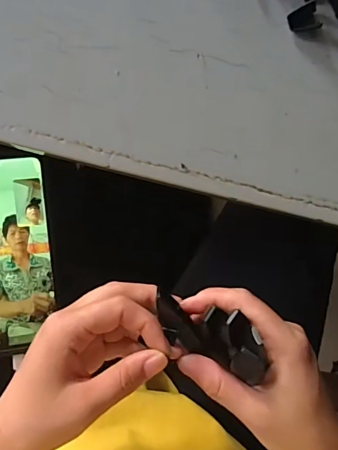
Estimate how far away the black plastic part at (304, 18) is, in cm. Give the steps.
Opposite edges: (289, 28), (320, 21)
Actual size ≈ 2.4 cm
Size in the image = √((320 - 289)² + (28 - 21)²) = 32 px
Focal length ≈ 420 px
Distance from the camera = focal length × actual size / size in the image = 420 × 2.4 / 32 = 31.5 cm
